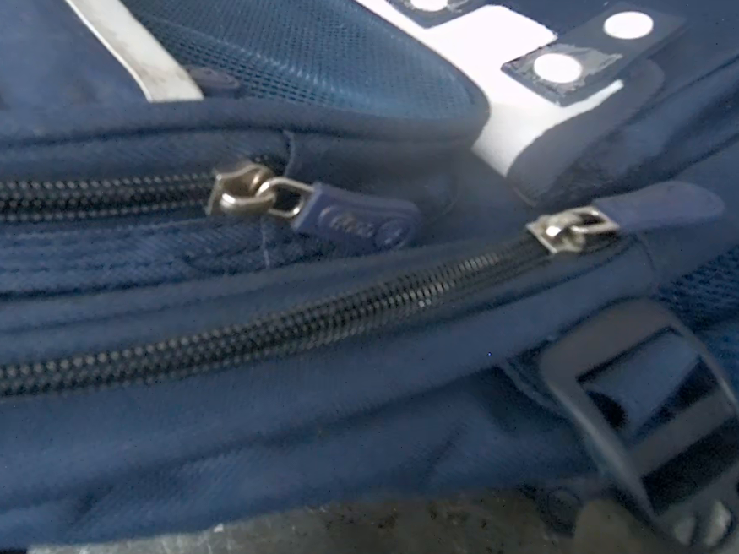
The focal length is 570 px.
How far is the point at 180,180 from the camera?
0.081 m

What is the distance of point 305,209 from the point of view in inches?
3.43

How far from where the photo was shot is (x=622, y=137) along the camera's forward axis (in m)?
0.146

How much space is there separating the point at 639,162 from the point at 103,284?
123mm

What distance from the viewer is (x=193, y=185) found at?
0.082 meters

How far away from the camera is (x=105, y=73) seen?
0.089m

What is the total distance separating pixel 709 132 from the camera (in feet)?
0.514

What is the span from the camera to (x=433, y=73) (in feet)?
0.445

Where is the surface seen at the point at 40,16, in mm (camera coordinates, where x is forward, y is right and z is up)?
(99, -65, 47)

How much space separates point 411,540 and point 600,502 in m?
0.079

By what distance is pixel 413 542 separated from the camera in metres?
0.165

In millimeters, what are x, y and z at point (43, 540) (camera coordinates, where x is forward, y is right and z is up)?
(76, -44, -33)

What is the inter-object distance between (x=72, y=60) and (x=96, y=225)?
0.034m

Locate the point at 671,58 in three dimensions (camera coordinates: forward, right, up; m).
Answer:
(0.172, 0.088, 0.061)

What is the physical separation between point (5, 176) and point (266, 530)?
0.406 ft

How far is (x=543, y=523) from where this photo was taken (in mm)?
169
